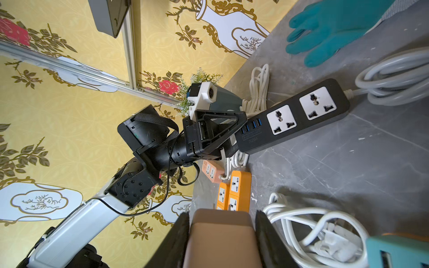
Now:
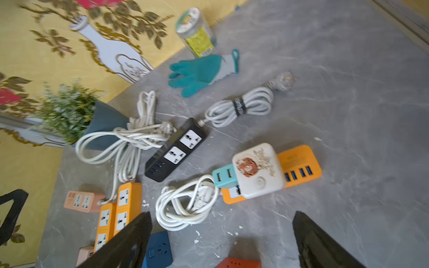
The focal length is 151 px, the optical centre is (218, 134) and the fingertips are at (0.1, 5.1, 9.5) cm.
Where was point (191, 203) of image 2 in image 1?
[309, 238]
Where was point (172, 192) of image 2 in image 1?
[284, 209]
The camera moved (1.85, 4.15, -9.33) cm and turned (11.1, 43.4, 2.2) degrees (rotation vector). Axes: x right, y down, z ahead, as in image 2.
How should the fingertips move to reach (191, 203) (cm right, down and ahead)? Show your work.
In image 1: (309, 238)
Lens distortion: small
With the camera's turn undone = (309, 238) rotated by (-11.1, -43.4, -2.2) degrees = (193, 266)
Disparity in y = 266 - 203 = 63 px
Pixels from centre = 266 - 134 = 132 px
Depth = (focal length · move down - pixels from centre · move ahead) / disparity = (151 · 4.15 - 132 · (-9.33)) / 63 = (626.65 - (-1231.56)) / 63 = 1858.21 / 63 = 29.5 cm
Right of the camera ≈ -5.3 cm
Down from the camera ≈ 12.6 cm
Offset = (right, down, depth) - fingertips = (-5.3, 12.6, 29.5) - (0.1, 5.1, 9.5) = (-5.4, 7.5, 20.0) cm
Is that point where the fingertips would close? no
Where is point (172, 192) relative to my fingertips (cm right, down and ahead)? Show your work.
In image 1: (284, 209)
Lens distortion: small
With the camera's turn undone = (284, 209) rotated by (-11.1, -43.4, -2.2) degrees = (168, 246)
Disparity in y = 246 - 192 = 54 px
Pixels from centre = 246 - 134 = 112 px
Depth = (focal length · move down - pixels from centre · move ahead) / disparity = (151 · 4.15 - 112 · (-9.33)) / 54 = (626.65 - (-1044.96)) / 54 = 1671.61 / 54 = 31.0 cm
Right of the camera ≈ -9.4 cm
Down from the camera ≈ 11.2 cm
Offset = (right, down, depth) - fingertips = (-9.4, 11.2, 31.0) - (0.1, 5.1, 9.5) = (-9.5, 6.1, 21.5) cm
Is that point where the fingertips would close? no
